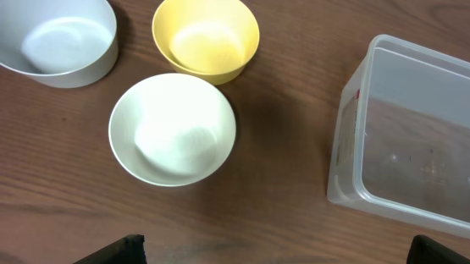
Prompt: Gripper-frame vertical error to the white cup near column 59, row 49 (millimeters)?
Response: Move 41 millimeters up.

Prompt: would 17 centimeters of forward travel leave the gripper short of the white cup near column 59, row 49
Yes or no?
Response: yes

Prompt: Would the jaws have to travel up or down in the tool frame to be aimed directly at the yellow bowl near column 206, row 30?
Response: Go up.

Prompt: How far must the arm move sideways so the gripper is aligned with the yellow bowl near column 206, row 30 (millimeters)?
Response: 88 millimeters left, more or less.

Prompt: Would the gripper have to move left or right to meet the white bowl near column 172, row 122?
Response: Left.

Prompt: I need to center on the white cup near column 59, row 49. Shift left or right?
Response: Left!

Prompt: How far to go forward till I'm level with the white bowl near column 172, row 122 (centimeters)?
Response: 22.5 centimeters or so.

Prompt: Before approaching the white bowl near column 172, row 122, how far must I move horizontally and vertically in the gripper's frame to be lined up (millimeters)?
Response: Shift 114 millimeters left and 34 millimeters down.

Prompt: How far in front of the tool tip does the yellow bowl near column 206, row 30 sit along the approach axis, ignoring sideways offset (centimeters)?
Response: It's 32.3 centimeters.

